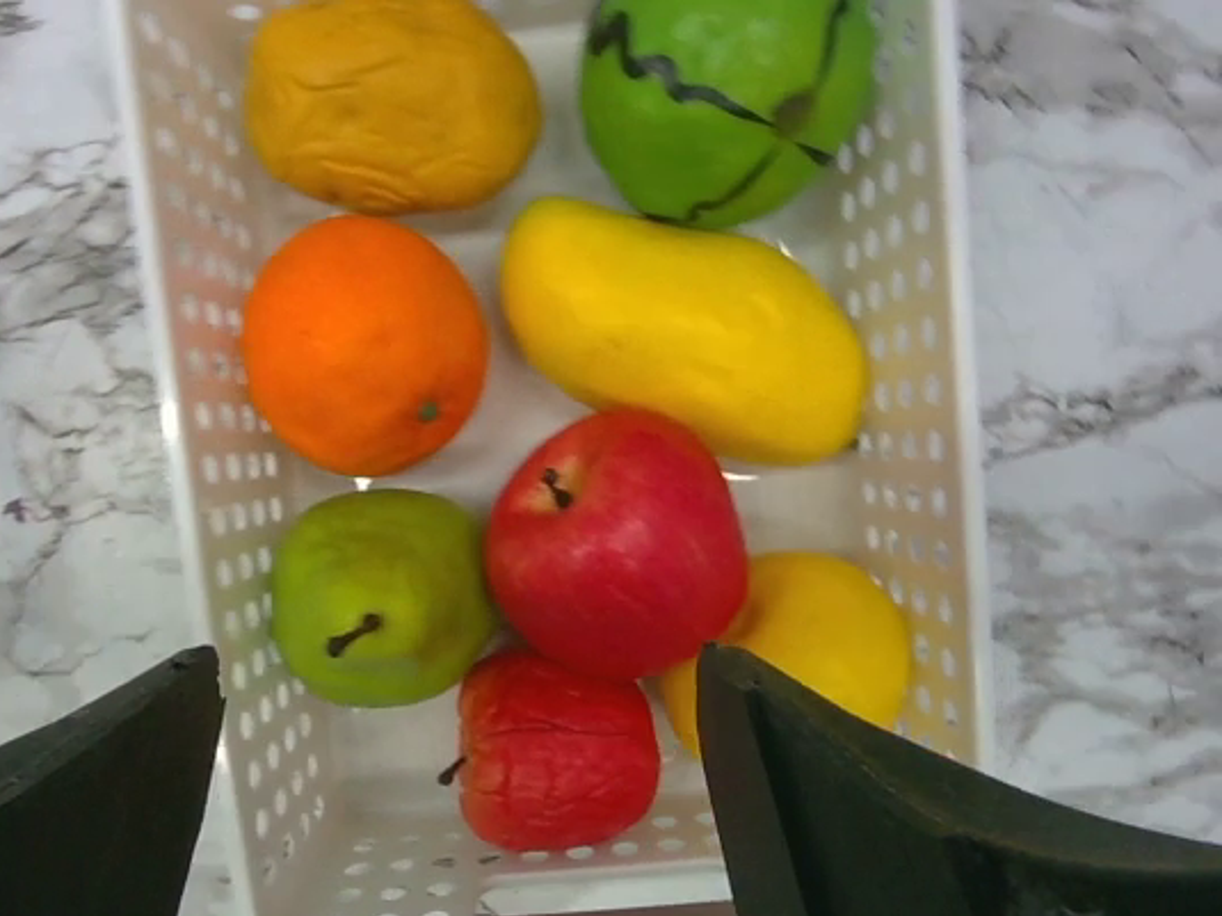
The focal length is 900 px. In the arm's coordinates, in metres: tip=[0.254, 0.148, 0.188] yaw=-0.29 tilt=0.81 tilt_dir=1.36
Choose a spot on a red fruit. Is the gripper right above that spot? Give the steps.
Red fruit: at (560, 748)
Where the gripper would land: (510, 599)
Offset right in the picture ≈ 0.013 m
Offset up in the picture ≈ -0.045 m
Picture right, in the arm's axes = (cos(yaw), sin(yaw)) = (cos(-0.29), sin(-0.29)) = (0.958, -0.286)
Picture up, in the arm's axes = (-sin(yaw), cos(yaw)) = (0.286, 0.958)
Move = offset right × picture right + offset up × picture up = 0.013 × (0.958, -0.286) + (-0.045) × (0.286, 0.958) = (0.000, -0.047) m
Goal = tip + move = (0.254, 0.148) + (0.000, -0.047) = (0.254, 0.101) m
Distance to move = √(0.000² + (-0.047)²) = 0.047 m
Lined up (within 0.02 m)? 0.047 ≥ 0.02, so no
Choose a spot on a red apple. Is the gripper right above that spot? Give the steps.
Red apple: at (615, 537)
Where the gripper would land: (510, 599)
Offset right in the picture ≈ 0.029 m
Offset up in the picture ≈ 0.017 m
Picture right, in the arm's axes = (cos(yaw), sin(yaw)) = (cos(-0.29), sin(-0.29)) = (0.958, -0.286)
Picture up, in the arm's axes = (-sin(yaw), cos(yaw)) = (0.286, 0.958)
Move = offset right × picture right + offset up × picture up = 0.029 × (0.958, -0.286) + 0.017 × (0.286, 0.958) = (0.033, 0.008) m
Goal = tip + move = (0.254, 0.148) + (0.033, 0.008) = (0.287, 0.156) m
Distance to move = √(0.033² + 0.008²) = 0.034 m
Lined up (within 0.02 m)? 0.034 ≥ 0.02, so no
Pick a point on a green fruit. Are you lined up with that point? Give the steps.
Green fruit: at (722, 103)
Where the gripper would land: (510, 599)
Offset right in the picture ≈ 0.056 m
Offset up in the picture ≈ 0.126 m
Picture right, in the arm's axes = (cos(yaw), sin(yaw)) = (cos(-0.29), sin(-0.29)) = (0.958, -0.286)
Picture up, in the arm's axes = (-sin(yaw), cos(yaw)) = (0.286, 0.958)
Move = offset right × picture right + offset up × picture up = 0.056 × (0.958, -0.286) + 0.126 × (0.286, 0.958) = (0.090, 0.105) m
Goal = tip + move = (0.254, 0.148) + (0.090, 0.105) = (0.344, 0.253) m
Distance to move = √(0.090² + 0.105²) = 0.138 m
Lined up (within 0.02 m)? 0.138 ≥ 0.02, so no
